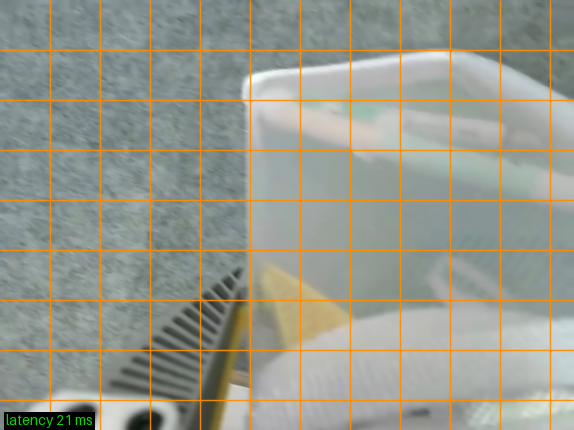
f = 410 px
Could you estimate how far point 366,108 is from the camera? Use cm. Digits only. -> 19.3
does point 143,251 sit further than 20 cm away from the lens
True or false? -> true
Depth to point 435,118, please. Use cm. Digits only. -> 19.5
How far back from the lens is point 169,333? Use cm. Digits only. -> 7.5
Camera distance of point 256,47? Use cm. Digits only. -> 22.8
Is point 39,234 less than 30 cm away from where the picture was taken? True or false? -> true
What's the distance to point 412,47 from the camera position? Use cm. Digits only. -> 23.4
